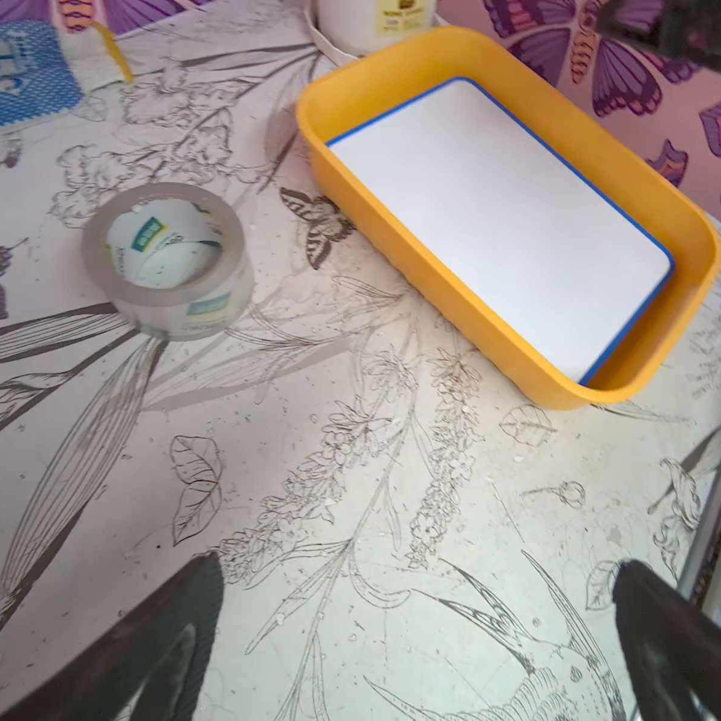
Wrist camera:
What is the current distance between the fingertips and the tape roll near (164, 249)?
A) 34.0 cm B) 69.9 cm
A)
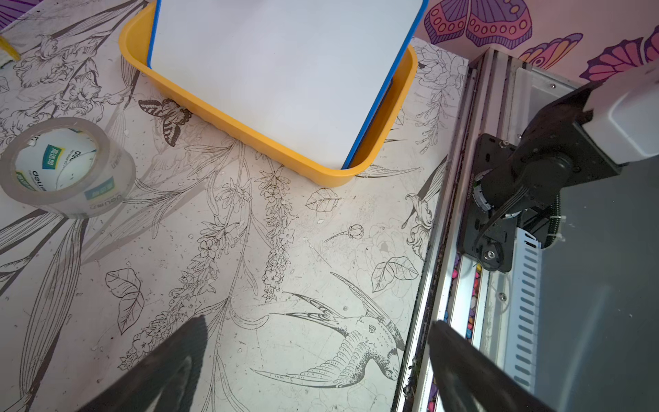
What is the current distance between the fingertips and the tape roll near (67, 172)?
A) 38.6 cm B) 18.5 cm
A)
